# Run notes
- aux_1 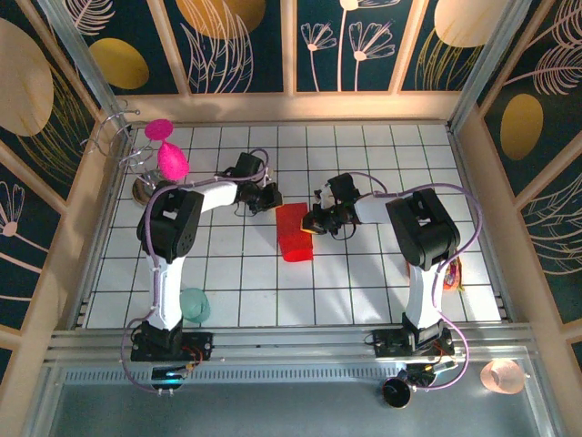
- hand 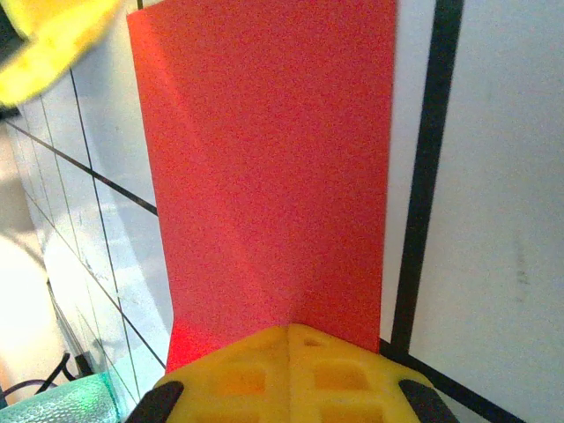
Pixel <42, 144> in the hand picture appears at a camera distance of 25.0cm.
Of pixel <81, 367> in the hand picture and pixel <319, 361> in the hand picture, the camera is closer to pixel <319, 361> in the hand picture.
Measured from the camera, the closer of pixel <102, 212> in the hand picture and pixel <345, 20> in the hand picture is pixel <345, 20> in the hand picture.
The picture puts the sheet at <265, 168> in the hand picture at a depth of 7.8cm.
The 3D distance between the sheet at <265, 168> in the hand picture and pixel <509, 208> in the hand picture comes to 4.9cm.
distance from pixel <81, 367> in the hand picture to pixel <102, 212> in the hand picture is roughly 38.8cm
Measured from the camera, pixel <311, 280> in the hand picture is 7.7cm away.
